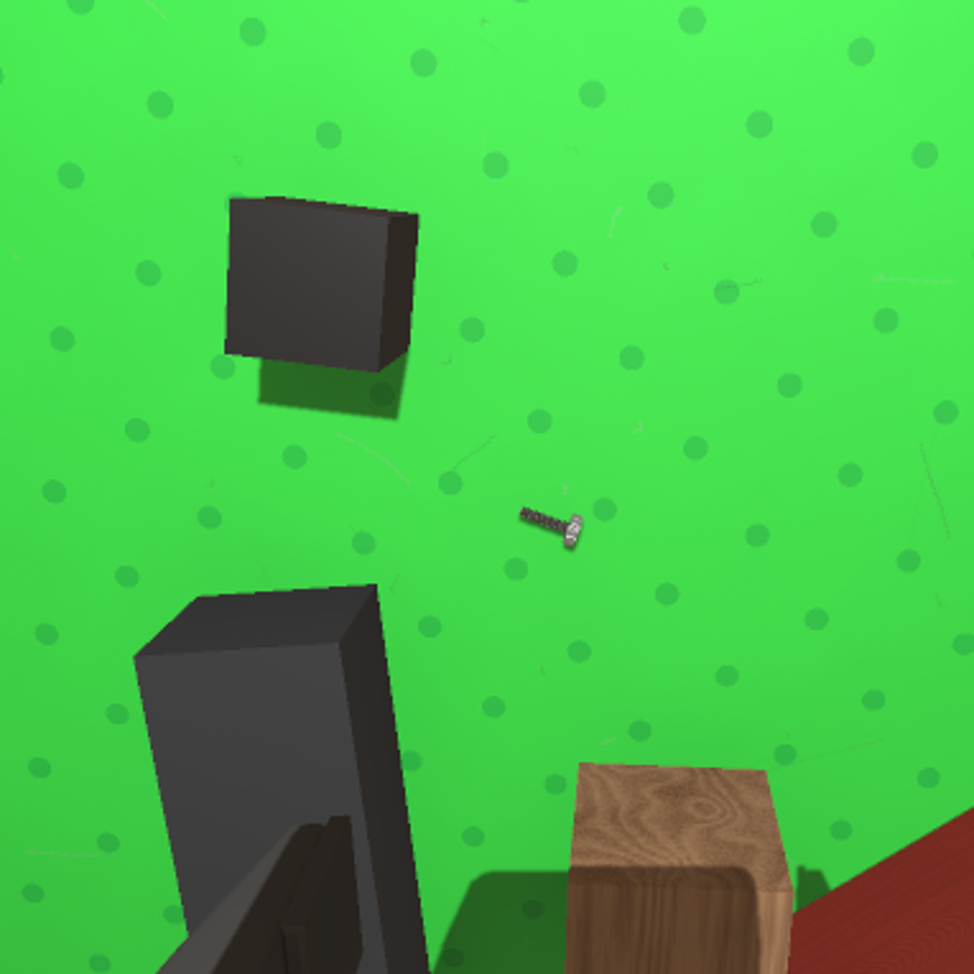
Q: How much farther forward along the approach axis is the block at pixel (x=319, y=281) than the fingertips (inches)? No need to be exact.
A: 7
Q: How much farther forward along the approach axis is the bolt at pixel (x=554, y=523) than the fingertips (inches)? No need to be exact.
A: 8
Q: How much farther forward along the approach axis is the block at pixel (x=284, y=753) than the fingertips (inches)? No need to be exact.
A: 7
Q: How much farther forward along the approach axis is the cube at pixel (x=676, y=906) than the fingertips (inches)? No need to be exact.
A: 6
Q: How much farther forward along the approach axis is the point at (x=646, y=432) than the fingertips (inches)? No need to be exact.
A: 8
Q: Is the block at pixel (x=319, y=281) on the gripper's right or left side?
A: left
